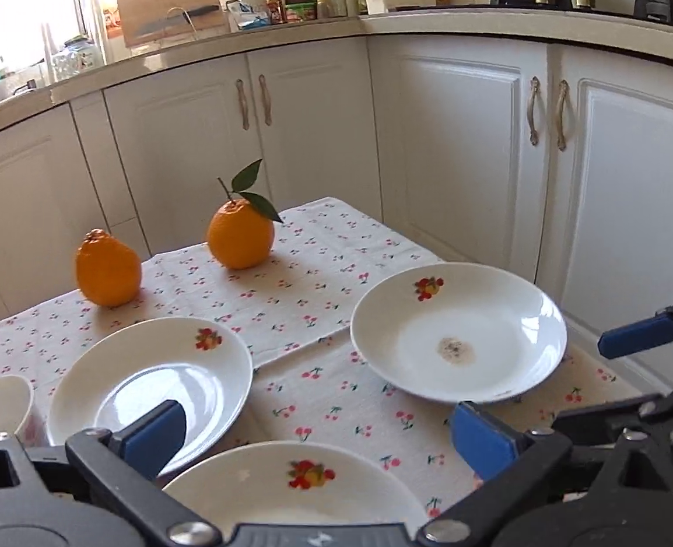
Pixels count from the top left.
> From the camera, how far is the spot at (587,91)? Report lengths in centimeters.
roughly 66 cm
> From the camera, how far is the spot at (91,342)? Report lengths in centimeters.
roughly 42 cm
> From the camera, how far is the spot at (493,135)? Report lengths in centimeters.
roughly 92 cm
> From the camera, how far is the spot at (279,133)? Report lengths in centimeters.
roughly 118 cm
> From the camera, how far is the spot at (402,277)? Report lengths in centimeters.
roughly 42 cm
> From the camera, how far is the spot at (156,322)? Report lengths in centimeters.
roughly 39 cm
